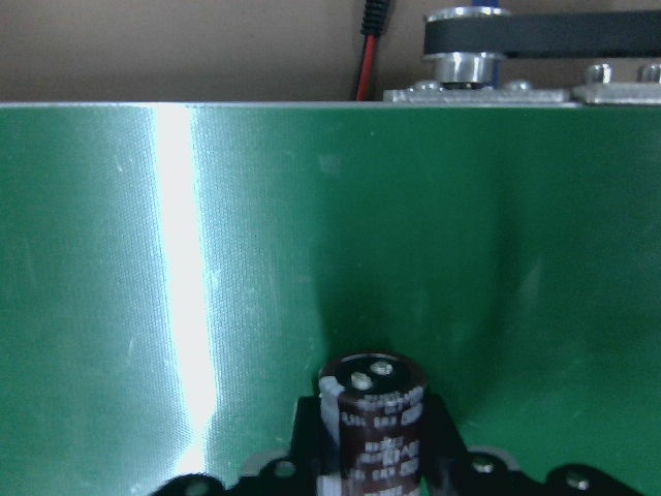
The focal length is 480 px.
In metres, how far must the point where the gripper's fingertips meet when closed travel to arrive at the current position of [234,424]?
0.045

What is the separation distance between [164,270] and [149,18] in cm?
11.2

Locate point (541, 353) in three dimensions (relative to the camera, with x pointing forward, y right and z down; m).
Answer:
(0.144, 0.062, 0.033)

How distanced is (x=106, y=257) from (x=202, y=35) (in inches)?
3.97

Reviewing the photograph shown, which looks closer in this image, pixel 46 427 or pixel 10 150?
pixel 10 150

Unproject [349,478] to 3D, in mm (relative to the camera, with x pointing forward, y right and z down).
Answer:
(128, 3, 63)

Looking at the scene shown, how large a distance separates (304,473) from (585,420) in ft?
0.306

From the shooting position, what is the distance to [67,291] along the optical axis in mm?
155

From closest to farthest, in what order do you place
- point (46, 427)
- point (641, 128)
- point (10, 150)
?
point (641, 128), point (10, 150), point (46, 427)

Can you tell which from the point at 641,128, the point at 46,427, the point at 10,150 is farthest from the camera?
the point at 46,427

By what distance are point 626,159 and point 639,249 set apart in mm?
26

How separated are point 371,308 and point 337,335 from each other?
0.046 feet

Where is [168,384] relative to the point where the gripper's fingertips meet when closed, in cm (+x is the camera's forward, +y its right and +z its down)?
(0.1, -6.7, -1.3)

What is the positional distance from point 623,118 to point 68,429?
0.202 metres

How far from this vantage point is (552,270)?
13.7 cm

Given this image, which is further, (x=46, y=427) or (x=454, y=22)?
(x=46, y=427)

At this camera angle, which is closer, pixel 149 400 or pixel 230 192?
pixel 230 192

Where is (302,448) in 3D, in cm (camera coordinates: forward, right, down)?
(12.0, -0.9, 5.1)

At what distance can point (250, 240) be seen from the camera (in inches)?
5.69

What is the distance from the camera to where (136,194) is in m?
0.145

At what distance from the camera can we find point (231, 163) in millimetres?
139

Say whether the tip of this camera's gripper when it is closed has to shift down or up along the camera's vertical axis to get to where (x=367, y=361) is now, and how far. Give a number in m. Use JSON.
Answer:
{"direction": "up", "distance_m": 0.026}

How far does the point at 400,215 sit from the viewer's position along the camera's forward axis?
0.452ft

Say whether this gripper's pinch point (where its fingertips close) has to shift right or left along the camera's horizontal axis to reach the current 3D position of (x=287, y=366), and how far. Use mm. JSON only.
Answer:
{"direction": "left", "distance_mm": 27}

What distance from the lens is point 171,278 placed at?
0.150 metres

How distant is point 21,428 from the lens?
0.561 ft

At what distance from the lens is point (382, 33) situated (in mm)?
186
